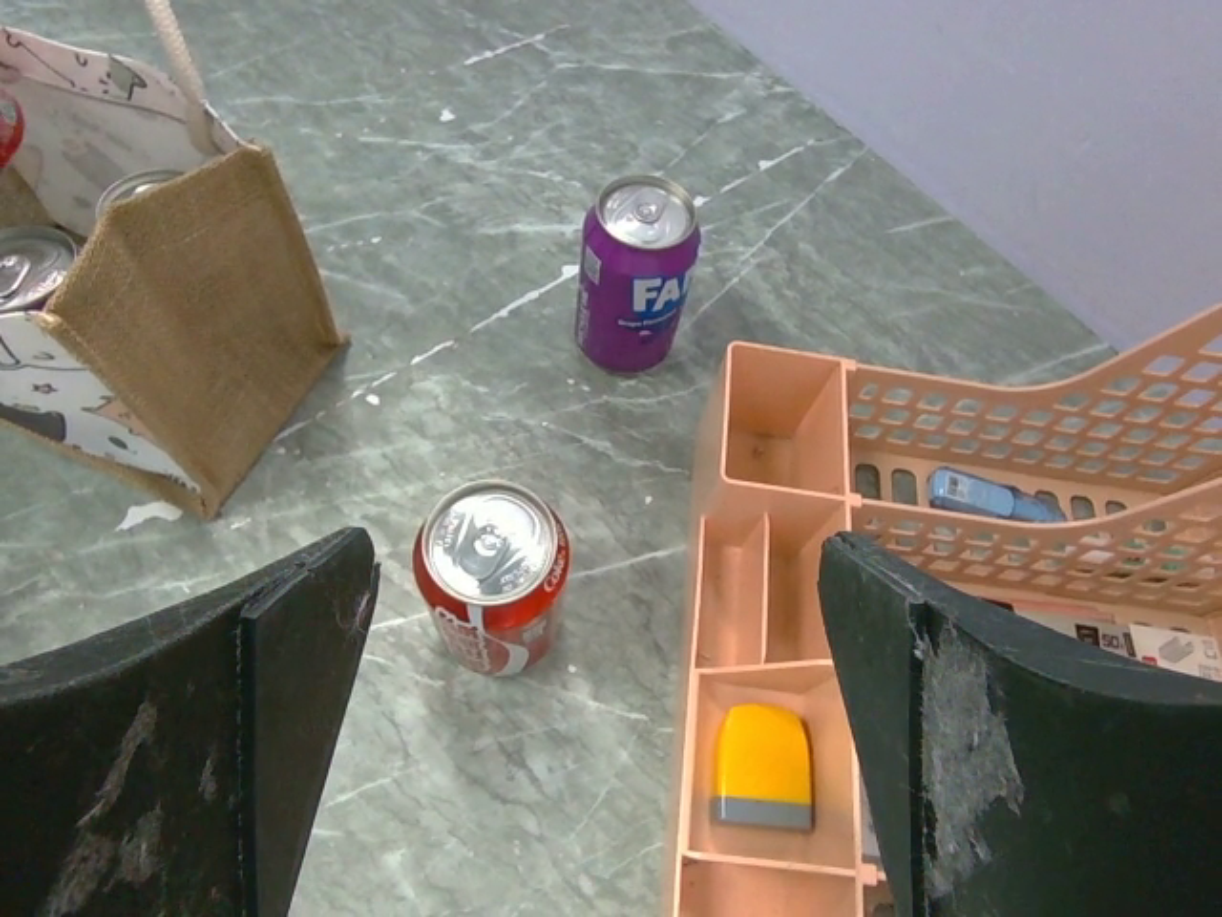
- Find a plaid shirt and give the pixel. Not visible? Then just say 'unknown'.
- unknown
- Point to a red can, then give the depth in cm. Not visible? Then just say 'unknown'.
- (491, 574), 29.7 cm
